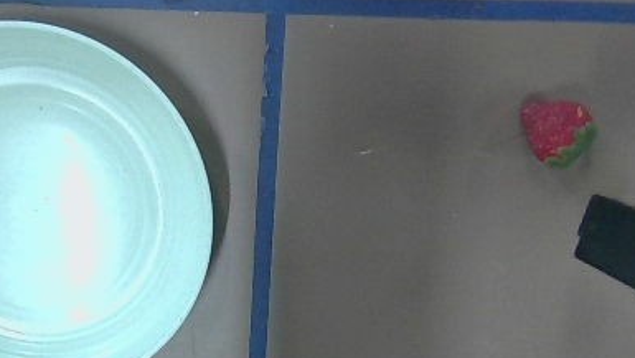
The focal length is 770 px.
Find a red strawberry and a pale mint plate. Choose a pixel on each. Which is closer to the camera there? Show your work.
Red strawberry: pixel (559, 126), depth ≈ 36.9 cm
Pale mint plate: pixel (23, 211), depth ≈ 41.5 cm
Compare the depths: 36.9 < 41.5
Closer to the camera: red strawberry
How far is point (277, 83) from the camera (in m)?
0.396
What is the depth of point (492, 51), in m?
0.387
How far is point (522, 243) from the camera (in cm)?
41.3
